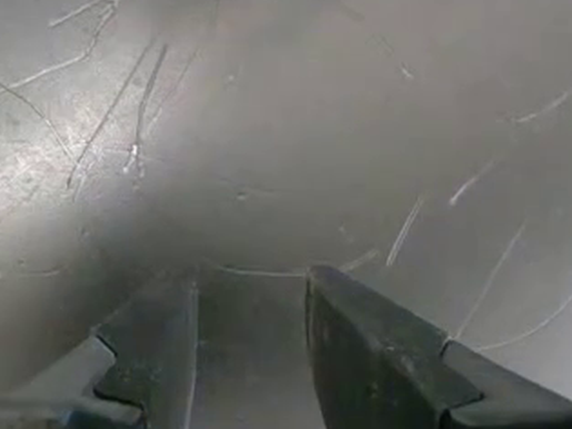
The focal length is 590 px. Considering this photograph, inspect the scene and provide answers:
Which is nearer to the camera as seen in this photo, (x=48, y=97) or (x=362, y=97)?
(x=48, y=97)

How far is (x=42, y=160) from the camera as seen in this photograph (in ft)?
0.428

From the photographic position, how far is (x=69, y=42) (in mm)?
133

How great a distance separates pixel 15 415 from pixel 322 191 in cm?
11.9

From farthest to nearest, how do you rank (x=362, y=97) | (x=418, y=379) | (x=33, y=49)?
(x=362, y=97), (x=33, y=49), (x=418, y=379)

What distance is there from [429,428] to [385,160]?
0.098 metres

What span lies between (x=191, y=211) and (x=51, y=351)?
4.6 cm

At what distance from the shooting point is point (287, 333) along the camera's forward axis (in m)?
0.146

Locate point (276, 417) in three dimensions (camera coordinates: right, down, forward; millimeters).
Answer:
(-3, 49, 145)

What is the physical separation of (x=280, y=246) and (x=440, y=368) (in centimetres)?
7.8

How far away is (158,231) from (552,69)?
4.51 inches

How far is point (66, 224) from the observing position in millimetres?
132

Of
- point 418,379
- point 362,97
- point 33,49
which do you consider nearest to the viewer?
point 418,379

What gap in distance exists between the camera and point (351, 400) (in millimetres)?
85

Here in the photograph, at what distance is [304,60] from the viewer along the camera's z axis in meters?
0.149

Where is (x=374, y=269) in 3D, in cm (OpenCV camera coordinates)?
(2.1, 1.4, 15.3)

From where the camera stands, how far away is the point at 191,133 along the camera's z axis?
0.141 m

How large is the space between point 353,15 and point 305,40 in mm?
15

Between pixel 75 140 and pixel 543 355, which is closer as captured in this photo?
pixel 75 140

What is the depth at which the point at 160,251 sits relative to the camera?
13.8cm

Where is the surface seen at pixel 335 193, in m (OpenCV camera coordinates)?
(0.011, -0.005, 0.151)

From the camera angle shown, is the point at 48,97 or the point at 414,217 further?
the point at 414,217

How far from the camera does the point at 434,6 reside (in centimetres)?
16.0
